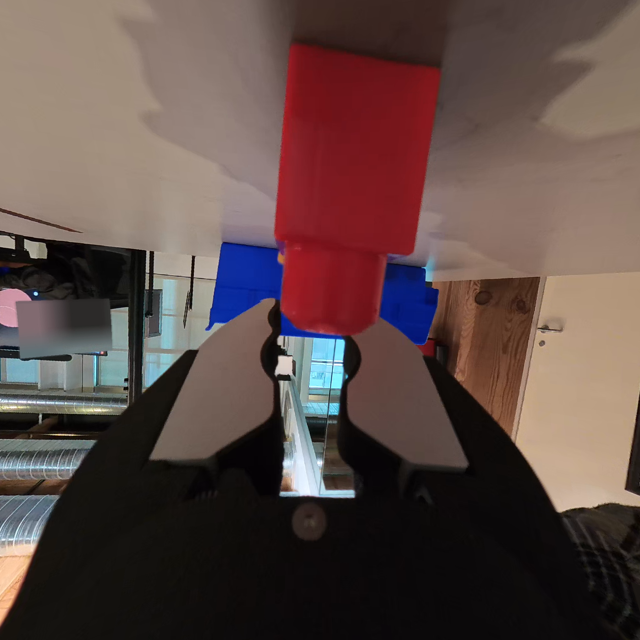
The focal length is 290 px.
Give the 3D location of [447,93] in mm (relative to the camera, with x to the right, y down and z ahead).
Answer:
(30, -53, 68)

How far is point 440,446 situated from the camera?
67 mm

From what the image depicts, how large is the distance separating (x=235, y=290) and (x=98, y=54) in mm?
271

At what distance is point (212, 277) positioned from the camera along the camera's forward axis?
488.5 cm

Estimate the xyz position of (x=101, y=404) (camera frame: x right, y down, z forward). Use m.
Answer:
(-3.292, 1.289, 4.202)

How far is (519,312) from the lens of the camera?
67.6cm

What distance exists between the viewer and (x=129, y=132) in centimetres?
9.9

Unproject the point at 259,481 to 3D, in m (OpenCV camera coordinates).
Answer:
(-0.039, 0.104, 0.179)

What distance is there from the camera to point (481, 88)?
0.066 m

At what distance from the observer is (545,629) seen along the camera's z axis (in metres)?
0.039

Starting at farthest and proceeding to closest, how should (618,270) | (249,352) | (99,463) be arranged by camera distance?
(618,270)
(249,352)
(99,463)

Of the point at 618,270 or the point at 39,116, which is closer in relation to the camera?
the point at 39,116

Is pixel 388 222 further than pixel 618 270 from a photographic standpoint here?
No

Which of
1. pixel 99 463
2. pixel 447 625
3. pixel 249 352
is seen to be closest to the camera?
pixel 447 625

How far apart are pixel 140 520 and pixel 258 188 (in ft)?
0.453

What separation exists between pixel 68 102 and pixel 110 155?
3.9 centimetres

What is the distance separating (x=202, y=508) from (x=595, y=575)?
0.354m

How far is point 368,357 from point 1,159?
19.6 cm

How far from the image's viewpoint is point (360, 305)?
2.68 inches

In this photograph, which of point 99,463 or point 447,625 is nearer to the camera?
point 447,625

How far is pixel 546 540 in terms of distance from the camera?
0.052m

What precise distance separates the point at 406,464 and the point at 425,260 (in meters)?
0.302

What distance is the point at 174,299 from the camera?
15.964ft
